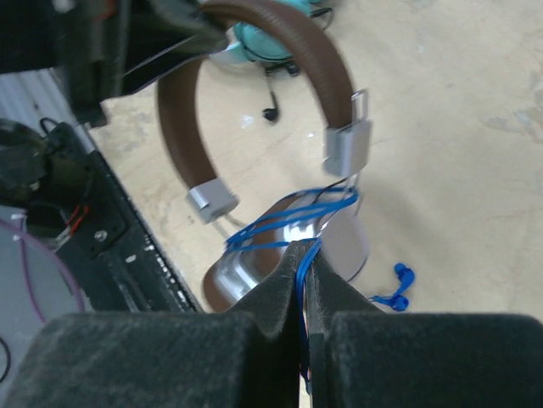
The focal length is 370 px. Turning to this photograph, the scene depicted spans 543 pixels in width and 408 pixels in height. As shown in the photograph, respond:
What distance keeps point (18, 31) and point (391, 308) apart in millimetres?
341

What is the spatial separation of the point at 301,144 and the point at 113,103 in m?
0.29

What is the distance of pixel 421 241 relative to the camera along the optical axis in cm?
35.7

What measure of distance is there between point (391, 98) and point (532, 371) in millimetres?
402

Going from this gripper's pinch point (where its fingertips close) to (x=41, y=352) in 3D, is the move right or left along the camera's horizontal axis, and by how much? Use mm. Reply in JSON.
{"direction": "left", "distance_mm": 34}

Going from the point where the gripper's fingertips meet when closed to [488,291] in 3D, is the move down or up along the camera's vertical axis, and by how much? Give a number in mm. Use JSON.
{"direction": "down", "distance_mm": 65}

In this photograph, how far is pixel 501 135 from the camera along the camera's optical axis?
13.59 inches

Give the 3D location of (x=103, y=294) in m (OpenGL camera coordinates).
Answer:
(-0.208, -0.112, -0.476)

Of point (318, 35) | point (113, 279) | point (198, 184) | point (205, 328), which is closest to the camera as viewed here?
point (205, 328)

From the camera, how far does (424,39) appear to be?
39.1 cm

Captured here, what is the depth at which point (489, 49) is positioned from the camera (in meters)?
0.36

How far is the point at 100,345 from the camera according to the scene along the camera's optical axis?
3.4cm

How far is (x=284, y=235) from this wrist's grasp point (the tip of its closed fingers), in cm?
7.6

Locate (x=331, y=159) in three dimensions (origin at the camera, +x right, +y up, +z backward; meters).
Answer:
(0.033, 0.024, -0.198)

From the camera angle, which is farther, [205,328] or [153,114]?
[153,114]

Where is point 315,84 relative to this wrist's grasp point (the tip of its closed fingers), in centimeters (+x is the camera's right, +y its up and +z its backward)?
(0.9, 7.7, -3.5)

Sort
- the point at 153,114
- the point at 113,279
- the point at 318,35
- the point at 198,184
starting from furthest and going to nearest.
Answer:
1. the point at 153,114
2. the point at 113,279
3. the point at 198,184
4. the point at 318,35

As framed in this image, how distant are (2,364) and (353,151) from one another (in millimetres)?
562

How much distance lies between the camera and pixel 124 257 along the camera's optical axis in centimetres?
47.8

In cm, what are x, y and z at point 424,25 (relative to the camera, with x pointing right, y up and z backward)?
(17.0, 19.8, -39.3)

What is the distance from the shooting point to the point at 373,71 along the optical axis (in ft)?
1.33

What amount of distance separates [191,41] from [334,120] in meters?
0.10

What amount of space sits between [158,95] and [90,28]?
0.12m

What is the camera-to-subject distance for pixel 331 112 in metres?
0.19

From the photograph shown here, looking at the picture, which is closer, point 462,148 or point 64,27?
point 64,27

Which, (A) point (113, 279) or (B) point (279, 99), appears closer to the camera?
(B) point (279, 99)

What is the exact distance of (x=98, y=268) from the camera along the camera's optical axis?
0.49 meters
